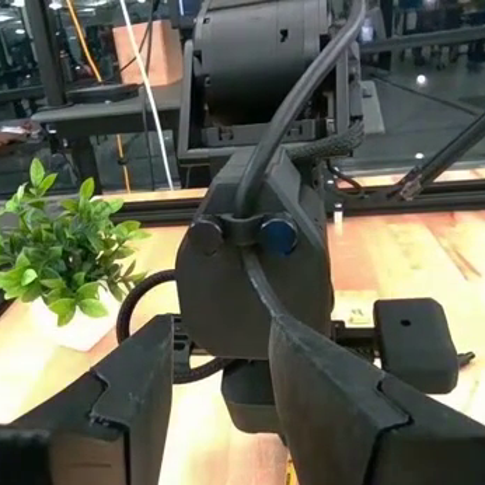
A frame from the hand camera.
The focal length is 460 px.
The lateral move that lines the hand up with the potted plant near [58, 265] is 12.4 centimeters to the left.
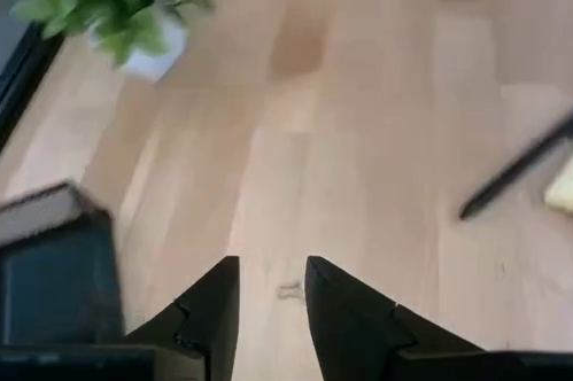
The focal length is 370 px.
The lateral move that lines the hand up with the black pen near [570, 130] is 21.6 centimeters to the right.
